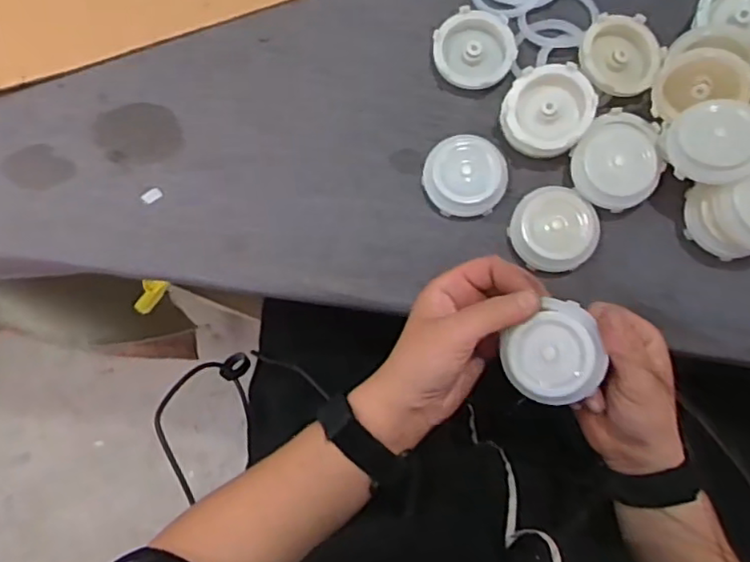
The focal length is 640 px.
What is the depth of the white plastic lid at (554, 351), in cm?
36.6
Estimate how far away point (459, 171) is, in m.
0.439
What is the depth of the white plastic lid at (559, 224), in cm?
43.8
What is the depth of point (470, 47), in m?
0.460
